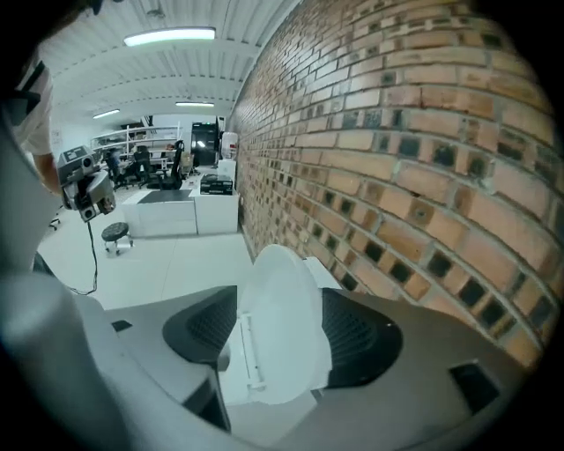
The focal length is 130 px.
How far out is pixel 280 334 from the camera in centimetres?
27.7

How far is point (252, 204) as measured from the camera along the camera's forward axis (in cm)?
125.1

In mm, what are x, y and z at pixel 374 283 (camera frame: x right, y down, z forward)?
(237, 147, 263)

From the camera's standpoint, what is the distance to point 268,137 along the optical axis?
83.2cm

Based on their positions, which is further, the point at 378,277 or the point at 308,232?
the point at 308,232

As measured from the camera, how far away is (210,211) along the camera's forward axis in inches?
57.34

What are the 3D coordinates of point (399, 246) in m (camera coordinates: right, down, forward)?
(0.254, 0.049, 0.216)

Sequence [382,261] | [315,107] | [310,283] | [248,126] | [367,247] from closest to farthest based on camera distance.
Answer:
[310,283]
[382,261]
[367,247]
[315,107]
[248,126]

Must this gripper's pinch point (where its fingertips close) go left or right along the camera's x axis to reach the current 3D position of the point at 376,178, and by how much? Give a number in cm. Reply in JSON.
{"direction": "right", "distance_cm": 23.7}

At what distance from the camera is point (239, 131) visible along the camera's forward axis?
1981mm

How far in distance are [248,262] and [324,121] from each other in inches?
50.17

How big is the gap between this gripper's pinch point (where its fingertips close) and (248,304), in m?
0.445

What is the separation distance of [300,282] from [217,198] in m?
1.486

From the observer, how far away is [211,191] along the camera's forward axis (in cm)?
139.4

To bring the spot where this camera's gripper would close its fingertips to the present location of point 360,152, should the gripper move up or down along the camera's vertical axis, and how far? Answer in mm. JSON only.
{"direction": "up", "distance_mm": 231}

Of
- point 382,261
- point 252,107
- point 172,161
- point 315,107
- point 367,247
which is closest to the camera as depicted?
point 382,261

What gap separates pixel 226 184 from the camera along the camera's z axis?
143.5 centimetres

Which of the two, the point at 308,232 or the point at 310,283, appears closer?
the point at 310,283

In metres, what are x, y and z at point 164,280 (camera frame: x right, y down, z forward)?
(-0.952, 0.490, 0.865)

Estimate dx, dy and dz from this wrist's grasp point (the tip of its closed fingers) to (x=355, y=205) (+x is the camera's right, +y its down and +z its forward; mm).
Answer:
(211, -97, 208)

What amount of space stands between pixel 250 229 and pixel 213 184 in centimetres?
66.5

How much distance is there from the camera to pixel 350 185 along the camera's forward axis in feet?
1.067

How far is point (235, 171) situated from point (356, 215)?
219.2 cm

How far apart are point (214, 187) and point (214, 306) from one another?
155.3cm

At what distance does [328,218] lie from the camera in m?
0.408

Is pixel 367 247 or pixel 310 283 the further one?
pixel 367 247

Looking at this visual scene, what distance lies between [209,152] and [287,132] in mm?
4983
